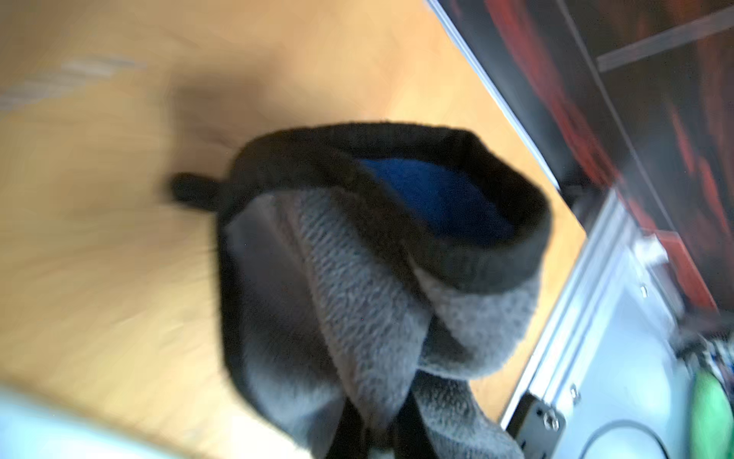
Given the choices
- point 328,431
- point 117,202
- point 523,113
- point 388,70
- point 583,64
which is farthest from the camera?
point 523,113

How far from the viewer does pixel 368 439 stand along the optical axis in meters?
0.07

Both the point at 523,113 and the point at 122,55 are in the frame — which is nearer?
the point at 122,55

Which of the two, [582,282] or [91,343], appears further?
[582,282]

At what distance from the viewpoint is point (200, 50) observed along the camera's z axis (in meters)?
0.13

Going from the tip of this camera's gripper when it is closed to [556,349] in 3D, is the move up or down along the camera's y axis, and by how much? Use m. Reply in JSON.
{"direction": "down", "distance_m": 0.060}

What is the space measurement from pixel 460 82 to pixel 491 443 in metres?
0.20

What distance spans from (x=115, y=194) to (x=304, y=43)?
11.8 centimetres

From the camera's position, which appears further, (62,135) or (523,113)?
(523,113)

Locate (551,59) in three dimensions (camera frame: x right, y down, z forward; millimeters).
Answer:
(145, -124, 202)

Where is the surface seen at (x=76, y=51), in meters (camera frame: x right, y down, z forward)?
(-0.123, -0.070, 0.108)

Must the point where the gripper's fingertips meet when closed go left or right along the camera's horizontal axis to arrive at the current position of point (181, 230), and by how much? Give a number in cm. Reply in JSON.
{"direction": "left", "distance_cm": 9.4}

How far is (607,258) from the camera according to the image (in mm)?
275

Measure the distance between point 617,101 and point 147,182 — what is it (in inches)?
12.48

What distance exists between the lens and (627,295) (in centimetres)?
29.6

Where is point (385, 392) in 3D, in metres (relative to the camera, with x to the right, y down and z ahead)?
(0.005, 0.039, 0.067)

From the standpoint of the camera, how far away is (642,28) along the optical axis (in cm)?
15.9

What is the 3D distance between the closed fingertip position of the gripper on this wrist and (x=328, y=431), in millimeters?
26

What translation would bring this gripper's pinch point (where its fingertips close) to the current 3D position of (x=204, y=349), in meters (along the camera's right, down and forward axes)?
(-0.088, 0.010, 0.043)

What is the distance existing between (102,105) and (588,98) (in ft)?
1.04

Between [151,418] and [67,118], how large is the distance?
0.14 m

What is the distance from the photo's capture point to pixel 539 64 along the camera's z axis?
20.9 centimetres

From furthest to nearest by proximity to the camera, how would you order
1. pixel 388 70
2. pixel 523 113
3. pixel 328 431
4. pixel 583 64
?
pixel 523 113, pixel 583 64, pixel 388 70, pixel 328 431

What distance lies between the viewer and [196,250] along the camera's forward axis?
0.13m

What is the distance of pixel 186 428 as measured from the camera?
0.453 ft

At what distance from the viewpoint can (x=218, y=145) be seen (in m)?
0.13
